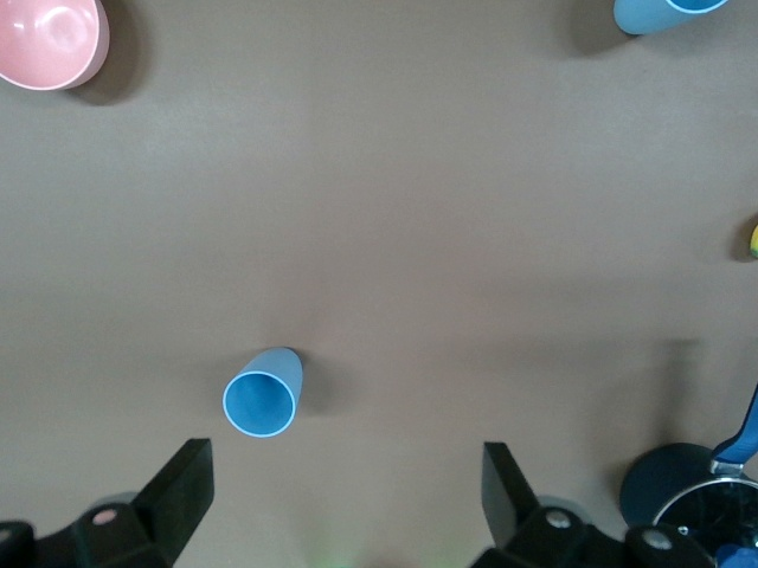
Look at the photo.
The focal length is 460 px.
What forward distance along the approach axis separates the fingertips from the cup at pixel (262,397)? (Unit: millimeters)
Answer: About 382 mm, forward only.
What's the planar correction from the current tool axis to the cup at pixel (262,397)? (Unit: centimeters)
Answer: Shift 13 cm left and 12 cm down.
